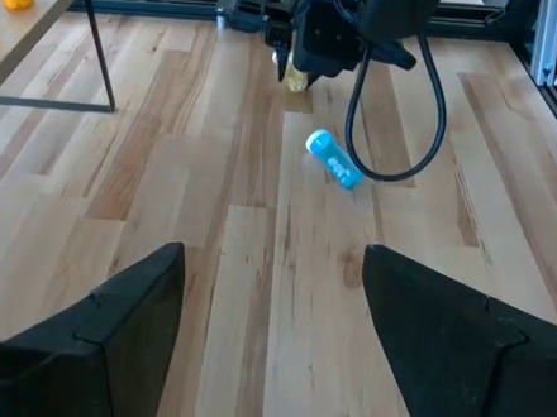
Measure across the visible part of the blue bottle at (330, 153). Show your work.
Actual span ≈ 6.8 cm
Opposite edges: (312, 134), (360, 183)
Span in the image = √((360 - 312)² + (183 - 134)²) = 69 px
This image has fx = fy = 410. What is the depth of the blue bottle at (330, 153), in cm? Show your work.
Distance = focal length · actual span / span in the image = 410 · 6.8 / 69 = 40.4 cm
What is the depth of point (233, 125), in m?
0.455
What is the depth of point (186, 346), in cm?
29.5
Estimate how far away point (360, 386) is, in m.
0.280
